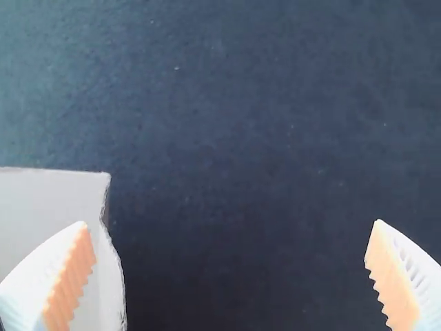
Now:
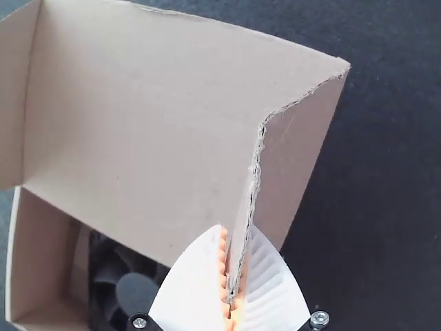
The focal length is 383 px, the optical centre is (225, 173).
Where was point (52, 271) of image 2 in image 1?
out of view
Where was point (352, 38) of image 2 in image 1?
[180, 156]
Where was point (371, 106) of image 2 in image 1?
[206, 213]
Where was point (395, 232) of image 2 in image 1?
[258, 316]
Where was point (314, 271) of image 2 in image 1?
out of view
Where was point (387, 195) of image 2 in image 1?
[240, 287]
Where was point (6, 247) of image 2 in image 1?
out of view
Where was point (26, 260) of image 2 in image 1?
out of view
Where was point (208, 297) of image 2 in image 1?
out of view
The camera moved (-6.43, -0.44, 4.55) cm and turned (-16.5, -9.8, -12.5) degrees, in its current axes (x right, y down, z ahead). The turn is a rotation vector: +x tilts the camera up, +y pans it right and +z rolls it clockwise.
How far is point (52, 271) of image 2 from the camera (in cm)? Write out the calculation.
In image 1: out of view, so can't triangulate
Depth by eye ~ 28.2 cm
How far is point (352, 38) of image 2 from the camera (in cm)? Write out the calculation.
In image 1: (180, 156)
Lens distortion: too large to triangulate
Depth by eye ~ 24.9 cm
